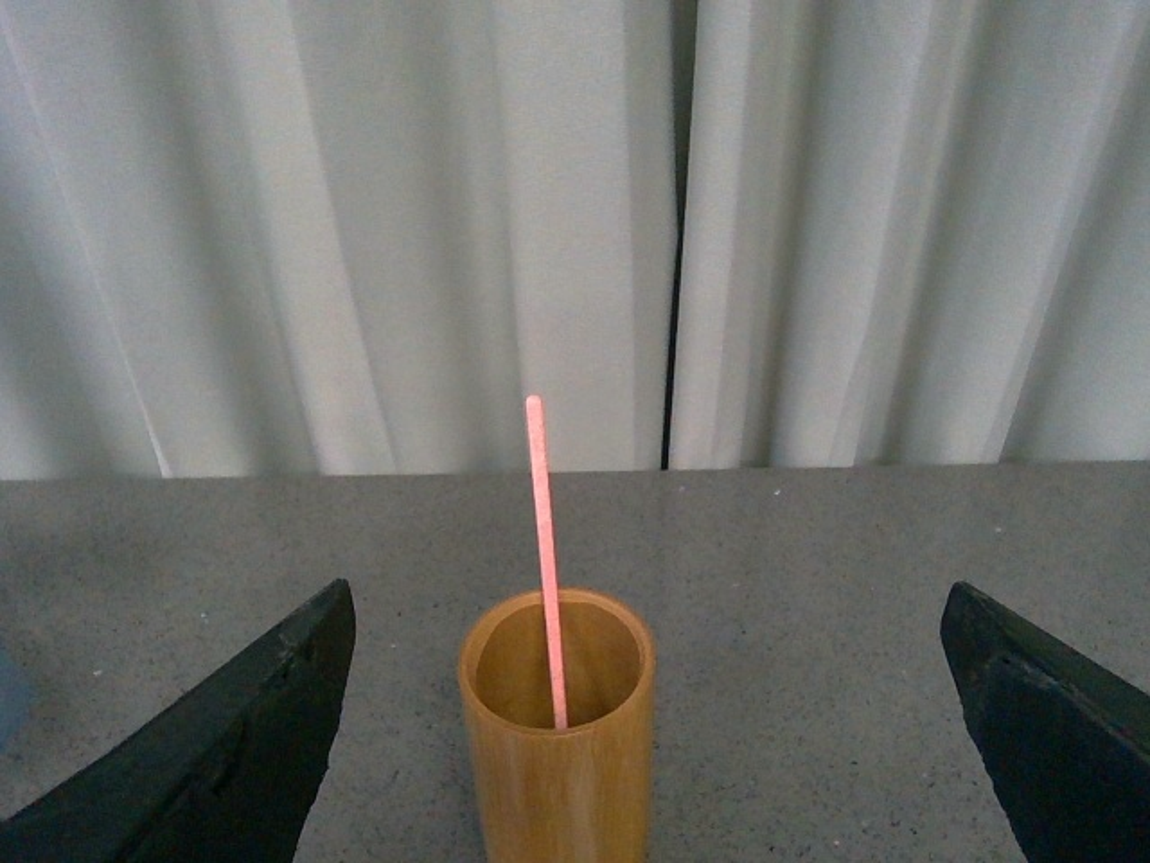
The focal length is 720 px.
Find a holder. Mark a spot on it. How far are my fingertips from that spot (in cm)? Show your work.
Where the fingertips would meet: at (632, 601), depth ≈ 10.0 cm
Holder: at (552, 775), depth ≈ 26.6 cm
Forward = object depth - fingertip depth = 26.6 - 10.0 = 16.6 cm
Right of the fingertips ≈ -1.7 cm
Down from the fingertips ≈ 10.3 cm
Distance = √(forward² + right² + down²) = √(16.6² + (-1.7)² + 10.3²) = 19.6 cm
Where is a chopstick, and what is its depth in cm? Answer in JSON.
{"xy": [545, 560], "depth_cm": 31.1}
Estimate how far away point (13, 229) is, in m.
0.565
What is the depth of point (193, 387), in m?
0.616
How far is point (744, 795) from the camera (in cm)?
37.4
